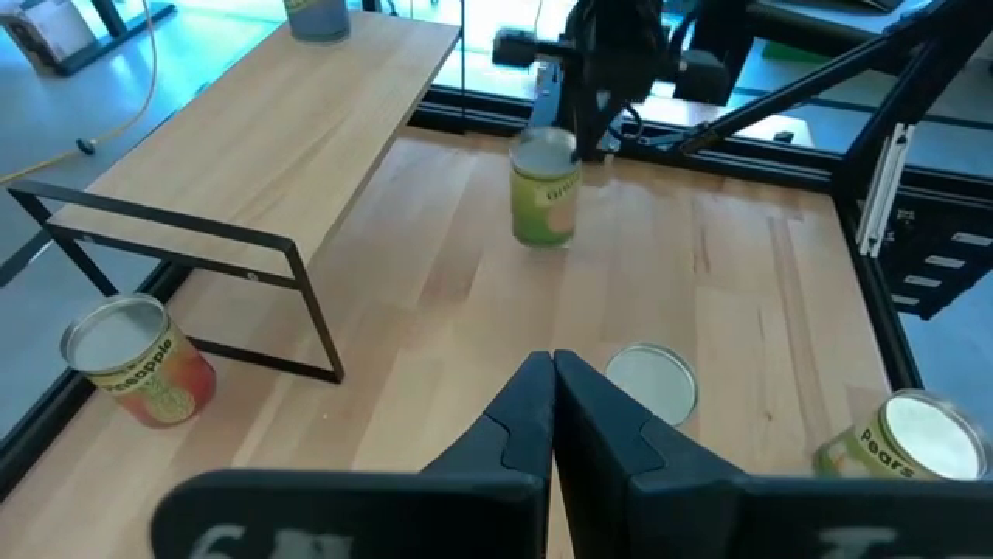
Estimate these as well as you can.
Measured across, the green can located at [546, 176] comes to 7 cm.
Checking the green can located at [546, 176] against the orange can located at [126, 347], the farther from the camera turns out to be the green can.
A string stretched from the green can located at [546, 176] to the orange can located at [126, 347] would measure 36 cm.
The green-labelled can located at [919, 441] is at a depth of 34 cm.
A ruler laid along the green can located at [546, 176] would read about 12 cm.
